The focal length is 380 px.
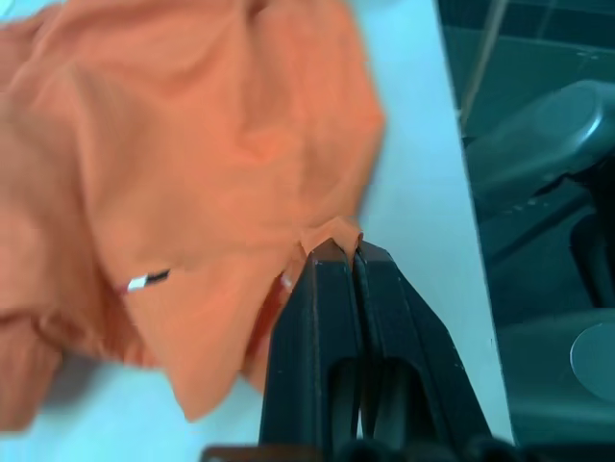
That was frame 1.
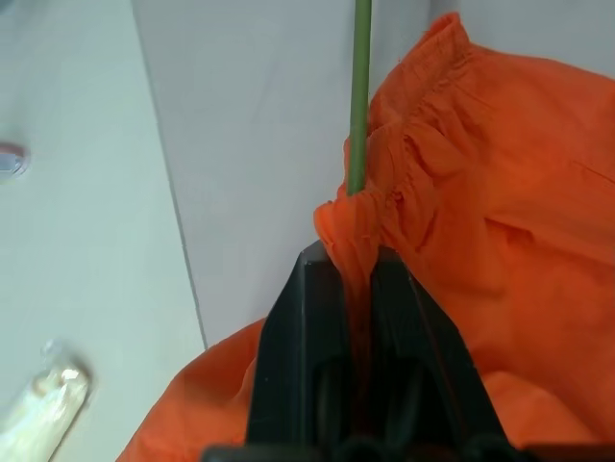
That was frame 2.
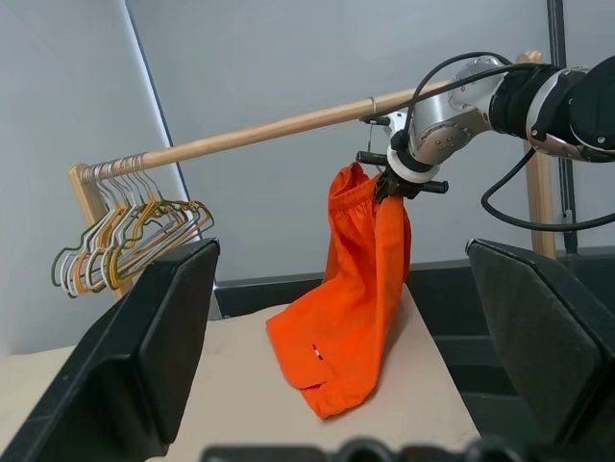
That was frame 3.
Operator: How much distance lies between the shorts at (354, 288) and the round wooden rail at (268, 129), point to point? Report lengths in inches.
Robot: about 10.6 in
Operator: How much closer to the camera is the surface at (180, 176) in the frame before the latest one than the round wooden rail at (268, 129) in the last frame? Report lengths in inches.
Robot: 8.7 in
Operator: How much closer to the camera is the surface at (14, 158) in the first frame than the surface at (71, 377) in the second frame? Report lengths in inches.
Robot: 7.3 in
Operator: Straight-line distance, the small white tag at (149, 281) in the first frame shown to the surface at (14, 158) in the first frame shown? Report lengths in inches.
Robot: about 3.2 in
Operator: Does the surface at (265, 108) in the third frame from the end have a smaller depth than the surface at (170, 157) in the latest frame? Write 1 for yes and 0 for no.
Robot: 1
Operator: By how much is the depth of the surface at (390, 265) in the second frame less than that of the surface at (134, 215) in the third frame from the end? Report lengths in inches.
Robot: 3.5 in
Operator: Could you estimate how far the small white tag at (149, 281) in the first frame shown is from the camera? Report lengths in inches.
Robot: about 5.8 in
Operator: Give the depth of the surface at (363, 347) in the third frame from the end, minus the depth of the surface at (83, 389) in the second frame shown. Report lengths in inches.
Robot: -11.1 in
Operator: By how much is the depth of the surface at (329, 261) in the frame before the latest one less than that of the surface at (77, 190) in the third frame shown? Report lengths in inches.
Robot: 22.7 in
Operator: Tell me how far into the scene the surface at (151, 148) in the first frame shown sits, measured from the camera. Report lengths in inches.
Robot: about 7.2 in
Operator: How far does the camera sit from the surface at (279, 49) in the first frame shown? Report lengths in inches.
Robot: about 8.4 in
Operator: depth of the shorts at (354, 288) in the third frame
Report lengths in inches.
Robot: about 22.2 in
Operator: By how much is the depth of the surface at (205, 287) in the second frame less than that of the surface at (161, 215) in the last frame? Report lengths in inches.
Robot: 14.9 in
